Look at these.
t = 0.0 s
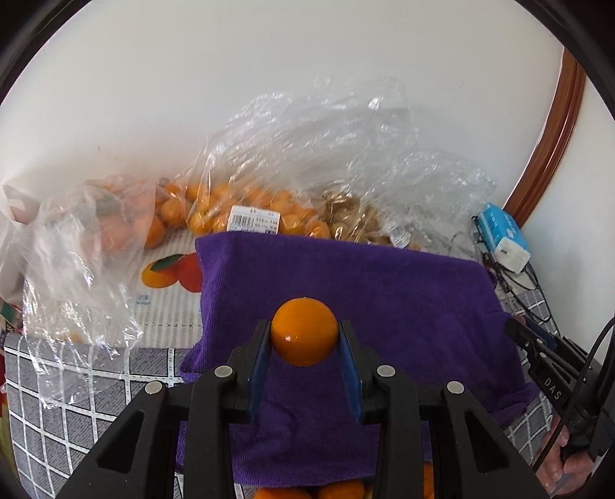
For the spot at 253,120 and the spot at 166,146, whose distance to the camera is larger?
The spot at 166,146
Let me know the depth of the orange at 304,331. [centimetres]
About 10.1 cm
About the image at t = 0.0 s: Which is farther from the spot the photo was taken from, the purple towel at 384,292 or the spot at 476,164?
The spot at 476,164
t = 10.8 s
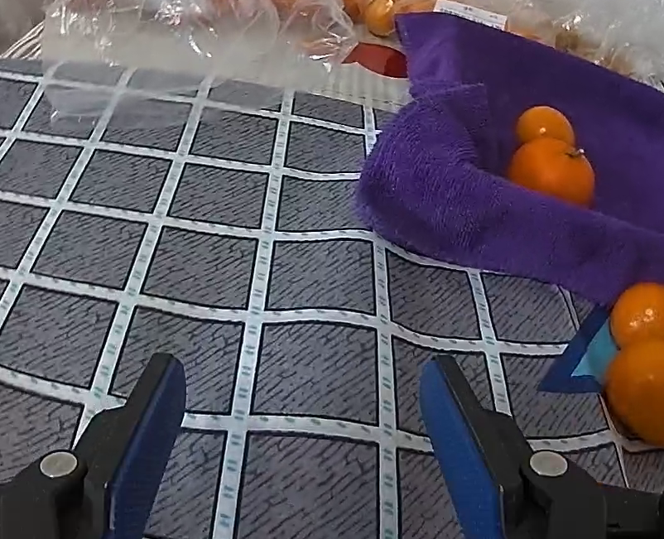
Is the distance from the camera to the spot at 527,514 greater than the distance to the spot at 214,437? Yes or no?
No
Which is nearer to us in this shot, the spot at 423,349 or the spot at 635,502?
The spot at 635,502
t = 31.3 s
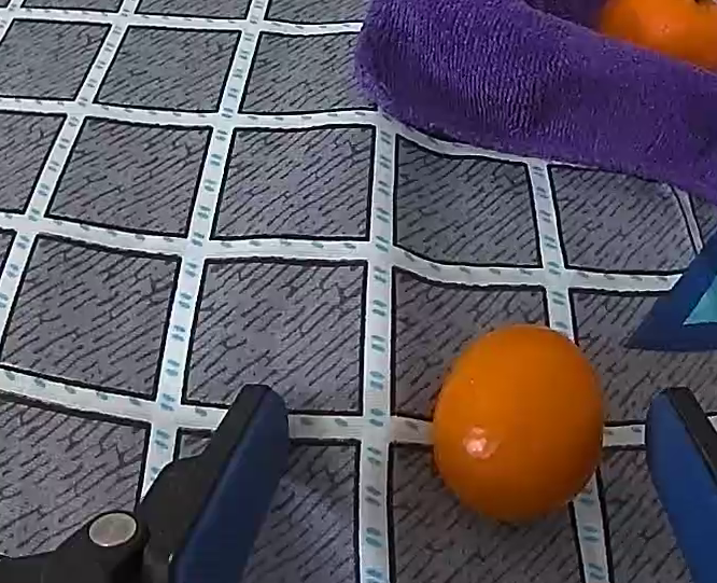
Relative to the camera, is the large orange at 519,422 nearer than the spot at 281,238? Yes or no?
Yes
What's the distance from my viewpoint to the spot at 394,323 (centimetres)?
About 13.7 cm
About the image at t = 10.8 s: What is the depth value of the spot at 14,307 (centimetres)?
About 14.7 cm
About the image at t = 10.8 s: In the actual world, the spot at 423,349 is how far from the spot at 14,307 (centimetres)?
About 13.9 cm
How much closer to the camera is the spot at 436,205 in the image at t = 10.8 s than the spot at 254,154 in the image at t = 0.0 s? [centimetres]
6.0 cm
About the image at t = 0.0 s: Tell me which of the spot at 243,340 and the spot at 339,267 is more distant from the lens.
The spot at 339,267
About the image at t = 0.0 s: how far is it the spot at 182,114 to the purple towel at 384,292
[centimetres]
About 32.9 cm
